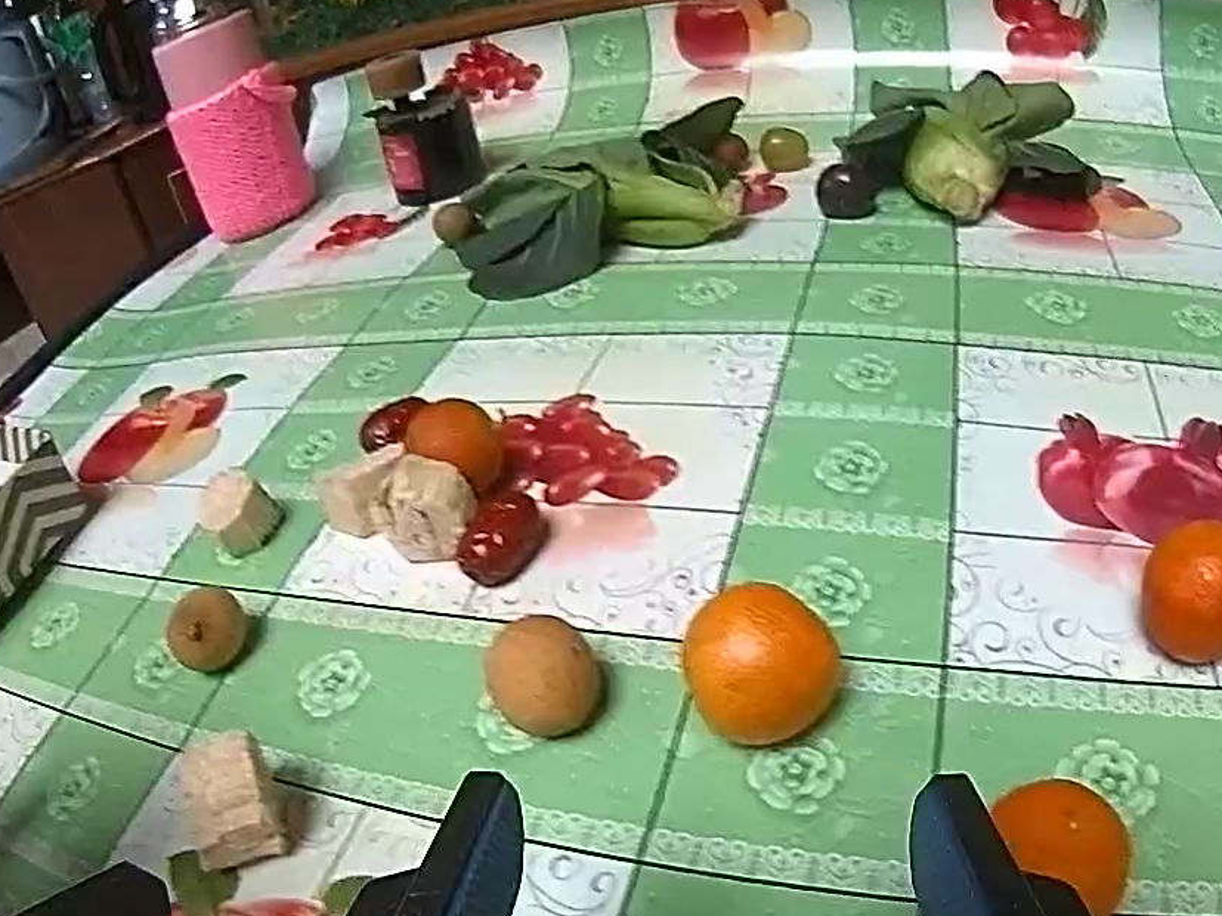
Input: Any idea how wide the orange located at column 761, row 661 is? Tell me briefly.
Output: Probably around 3.2 cm.
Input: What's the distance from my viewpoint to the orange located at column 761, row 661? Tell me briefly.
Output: 18.3 cm from the camera.
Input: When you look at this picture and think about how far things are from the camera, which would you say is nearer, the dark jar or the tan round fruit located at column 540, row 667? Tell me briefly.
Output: Looks like the tan round fruit.
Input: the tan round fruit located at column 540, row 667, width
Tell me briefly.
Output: I'd say 2.5 cm.
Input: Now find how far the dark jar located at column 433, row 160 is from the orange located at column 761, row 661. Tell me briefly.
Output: It's about 42.2 cm.
